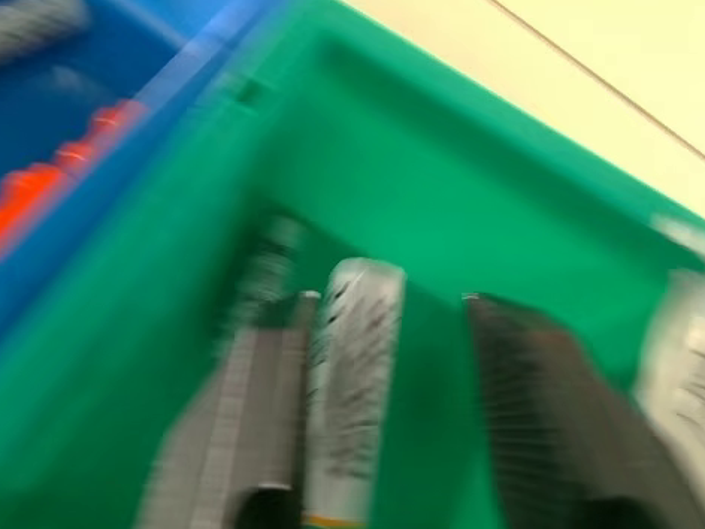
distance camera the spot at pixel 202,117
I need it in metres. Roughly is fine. 0.11 metres from the camera.
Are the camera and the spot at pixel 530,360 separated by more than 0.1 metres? Nope
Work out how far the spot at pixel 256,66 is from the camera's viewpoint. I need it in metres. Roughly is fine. 0.12 metres.
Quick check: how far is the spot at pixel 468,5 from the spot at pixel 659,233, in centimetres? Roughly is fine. approx 16 centimetres
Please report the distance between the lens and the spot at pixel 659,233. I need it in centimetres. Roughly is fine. That's 13 centimetres.
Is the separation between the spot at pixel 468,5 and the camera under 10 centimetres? Nope
